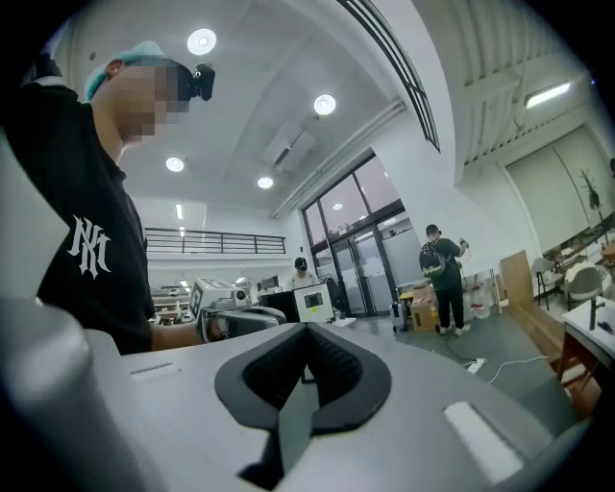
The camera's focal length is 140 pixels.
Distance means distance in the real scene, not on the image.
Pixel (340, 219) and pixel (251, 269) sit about 12.3 ft from each other.
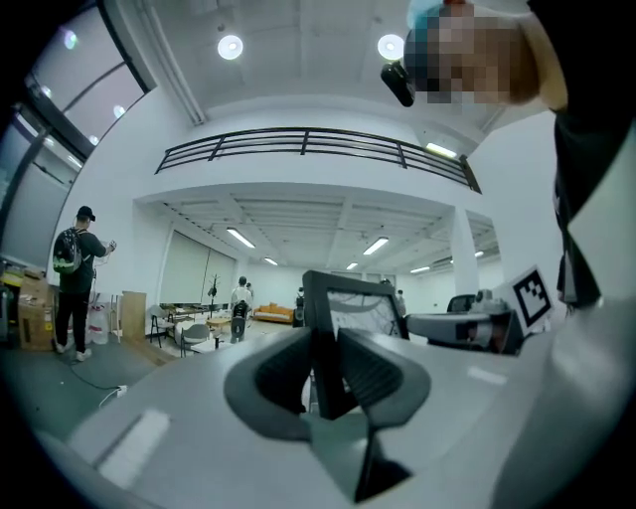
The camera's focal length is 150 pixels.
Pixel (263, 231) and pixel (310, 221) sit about 4.6 ft from each other.
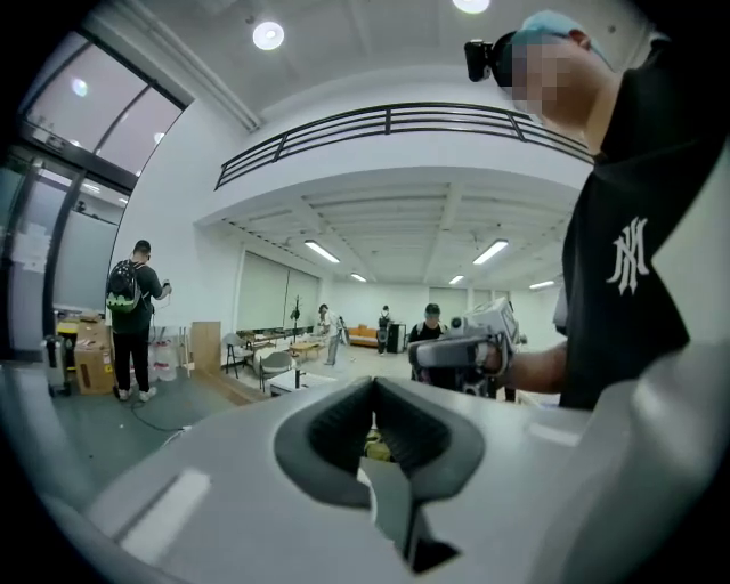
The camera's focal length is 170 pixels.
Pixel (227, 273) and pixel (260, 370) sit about 6.7 ft from each other.
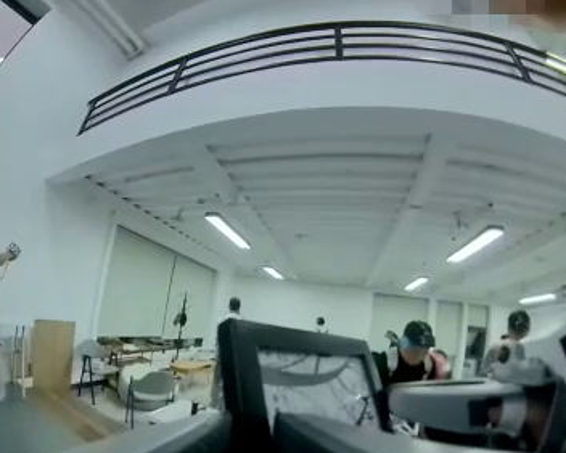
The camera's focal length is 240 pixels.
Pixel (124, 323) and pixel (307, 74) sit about 13.9 ft from each other.
